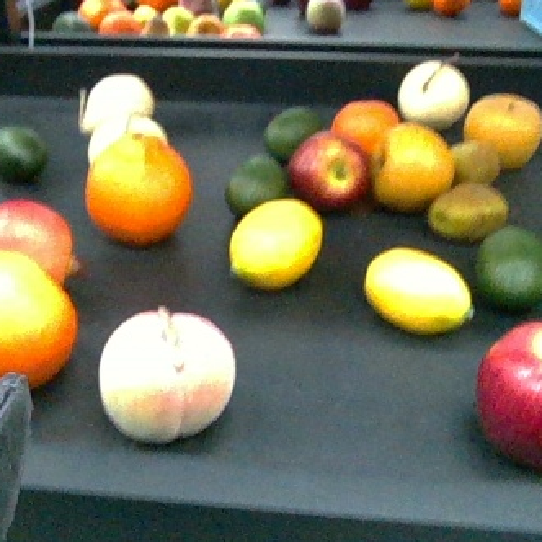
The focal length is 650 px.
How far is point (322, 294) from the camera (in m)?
0.54
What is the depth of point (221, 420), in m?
0.41
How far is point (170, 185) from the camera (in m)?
0.58
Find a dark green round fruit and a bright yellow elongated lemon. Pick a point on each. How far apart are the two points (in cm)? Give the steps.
Dark green round fruit: pixel (515, 266), depth ≈ 50.4 cm
Bright yellow elongated lemon: pixel (418, 291), depth ≈ 48.0 cm
Difference in the image plane ≈ 8.4 cm
Depth difference = 50.4 - 48.0 = 2.4 cm
Straight-line distance = √(difference in the image plane² + depth difference²) = √(8.4² + 2.4²) = 8.7 cm
